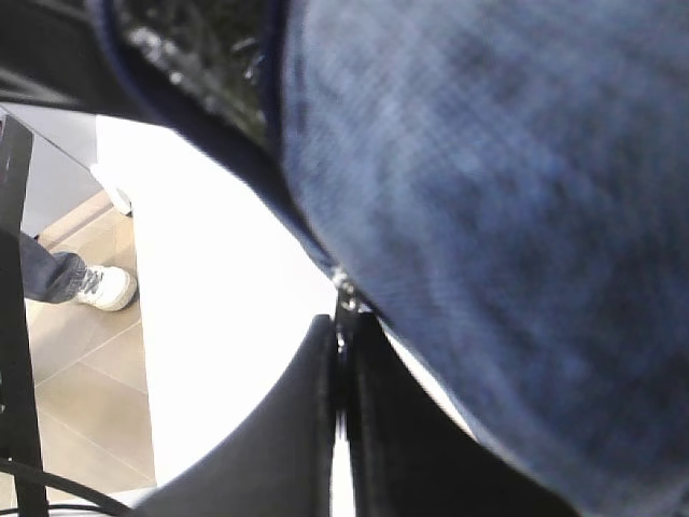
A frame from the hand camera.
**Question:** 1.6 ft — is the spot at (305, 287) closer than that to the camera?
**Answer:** Yes

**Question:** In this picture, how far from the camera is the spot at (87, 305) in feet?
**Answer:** 5.5

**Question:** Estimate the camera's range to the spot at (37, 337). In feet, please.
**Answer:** 5.6

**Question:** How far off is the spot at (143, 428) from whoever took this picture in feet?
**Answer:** 4.3

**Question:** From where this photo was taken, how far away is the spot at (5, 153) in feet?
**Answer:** 1.3

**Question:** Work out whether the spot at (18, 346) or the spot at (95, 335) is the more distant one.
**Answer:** spot at (95, 335)

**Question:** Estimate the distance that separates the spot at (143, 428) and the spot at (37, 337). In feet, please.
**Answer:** 2.2

